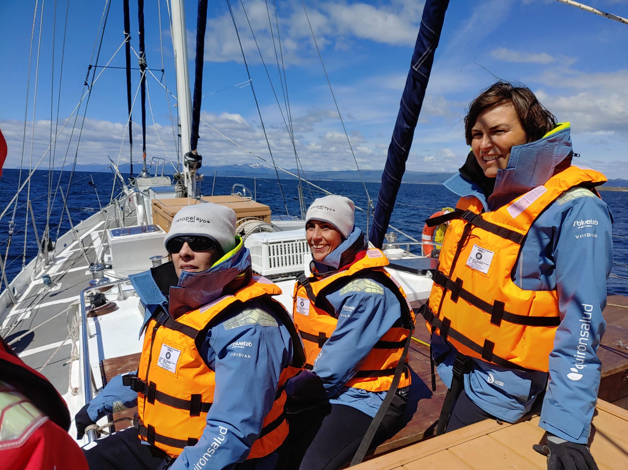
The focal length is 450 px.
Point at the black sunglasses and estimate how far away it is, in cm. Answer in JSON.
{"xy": [191, 243], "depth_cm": 120.8}
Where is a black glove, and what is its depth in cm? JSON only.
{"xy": [82, 421], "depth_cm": 133.5}
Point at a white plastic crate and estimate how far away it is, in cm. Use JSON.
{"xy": [278, 251], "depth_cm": 277.6}
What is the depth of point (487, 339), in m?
1.10
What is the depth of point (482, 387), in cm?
112.2
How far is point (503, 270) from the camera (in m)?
1.07
